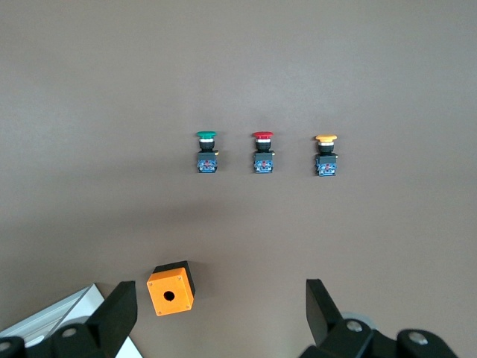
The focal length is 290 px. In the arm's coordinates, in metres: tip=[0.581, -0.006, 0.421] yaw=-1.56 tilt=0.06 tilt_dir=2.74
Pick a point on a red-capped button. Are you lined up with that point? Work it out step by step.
Red-capped button: pixel (258, 134)
Where the gripper would land: (238, 173)
Offset right in the picture: about 0.041 m
Offset up in the picture: about 0.078 m
Picture right, in the arm's axes = (cos(yaw), sin(yaw)) = (cos(-1.56), sin(-1.56)) = (0.011, -1.000)
Picture up, in the arm's axes = (-sin(yaw), cos(yaw)) = (1.000, 0.011)
Move = offset right * picture right + offset up * picture up = 0.041 * (0.011, -1.000) + 0.078 * (1.000, 0.011) = (0.078, -0.040) m
Goal = tip + move = (0.581, -0.006) + (0.078, -0.040) = (0.659, -0.046) m
Length of the move = sqrt(0.078^2 + (-0.040)^2) = 0.088 m
Lined up (within 0.02 m)? 0.088 >= 0.02, so no
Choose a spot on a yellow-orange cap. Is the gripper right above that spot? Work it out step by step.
Yellow-orange cap: pixel (326, 138)
Where the gripper would land: (238, 173)
Offset right in the picture: about 0.168 m
Offset up in the picture: about 0.069 m
Picture right, in the arm's axes = (cos(yaw), sin(yaw)) = (cos(-1.56), sin(-1.56)) = (0.011, -1.000)
Picture up, in the arm's axes = (-sin(yaw), cos(yaw)) = (1.000, 0.011)
Move = offset right * picture right + offset up * picture up = 0.168 * (0.011, -1.000) + 0.069 * (1.000, 0.011) = (0.071, -0.167) m
Goal = tip + move = (0.581, -0.006) + (0.071, -0.167) = (0.652, -0.173) m
Length of the move = sqrt(0.071^2 + (-0.167)^2) = 0.181 m
Lined up (within 0.02 m)? 0.181 >= 0.02, so no
